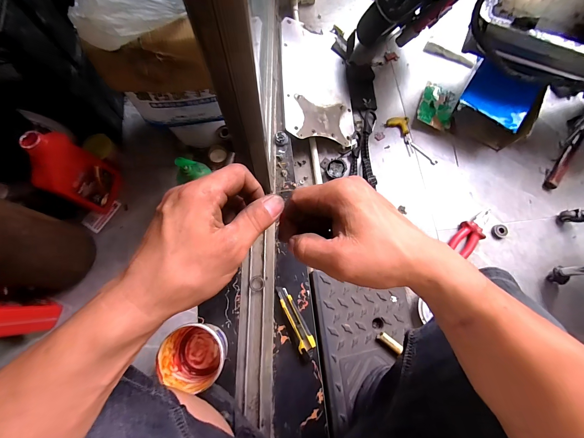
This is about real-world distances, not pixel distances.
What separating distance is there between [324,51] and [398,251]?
89.8 cm

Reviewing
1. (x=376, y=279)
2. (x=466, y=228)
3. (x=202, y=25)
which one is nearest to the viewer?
(x=376, y=279)

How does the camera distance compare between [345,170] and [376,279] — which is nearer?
[376,279]

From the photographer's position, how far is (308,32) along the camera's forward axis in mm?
875

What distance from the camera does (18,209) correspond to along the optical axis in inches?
17.87

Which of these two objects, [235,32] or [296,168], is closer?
[235,32]

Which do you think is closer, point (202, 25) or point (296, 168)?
point (202, 25)

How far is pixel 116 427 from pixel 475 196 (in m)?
0.94

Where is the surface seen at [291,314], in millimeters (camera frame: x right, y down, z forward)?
(0, 217, 614)

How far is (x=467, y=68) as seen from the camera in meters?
0.95

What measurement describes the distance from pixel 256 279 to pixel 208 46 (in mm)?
476

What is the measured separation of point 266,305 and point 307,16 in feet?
3.29

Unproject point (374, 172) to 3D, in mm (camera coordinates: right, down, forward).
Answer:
(249, -139, 822)

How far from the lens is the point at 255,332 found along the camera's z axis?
0.61m

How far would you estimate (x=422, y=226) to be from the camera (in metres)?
0.78

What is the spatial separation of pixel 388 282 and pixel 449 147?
81.2 centimetres

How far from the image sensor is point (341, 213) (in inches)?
8.59

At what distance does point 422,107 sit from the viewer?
33.91 inches

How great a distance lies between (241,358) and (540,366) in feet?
1.75

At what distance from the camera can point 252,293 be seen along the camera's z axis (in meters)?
0.63

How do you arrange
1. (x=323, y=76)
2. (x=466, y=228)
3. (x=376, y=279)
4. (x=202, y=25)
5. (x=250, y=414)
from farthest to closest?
(x=323, y=76) > (x=466, y=228) > (x=250, y=414) > (x=202, y=25) > (x=376, y=279)

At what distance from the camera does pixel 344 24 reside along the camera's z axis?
3.195 ft

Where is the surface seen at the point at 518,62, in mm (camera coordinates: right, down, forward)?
(584, -404, 701)
